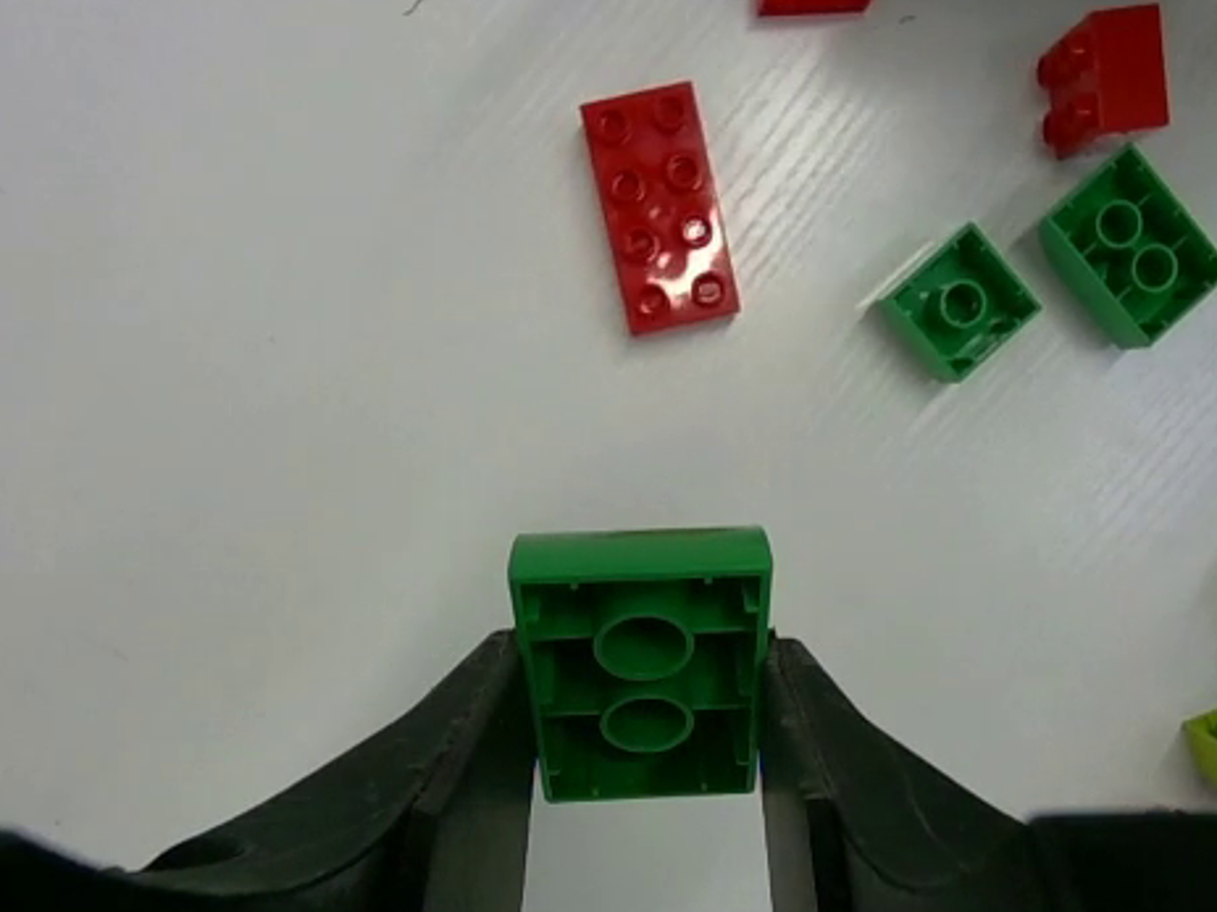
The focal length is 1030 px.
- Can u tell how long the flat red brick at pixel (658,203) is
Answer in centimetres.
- 6.4 cm
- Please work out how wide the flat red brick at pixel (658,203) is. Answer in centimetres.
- 3.2 cm
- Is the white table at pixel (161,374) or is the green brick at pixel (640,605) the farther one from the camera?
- the white table
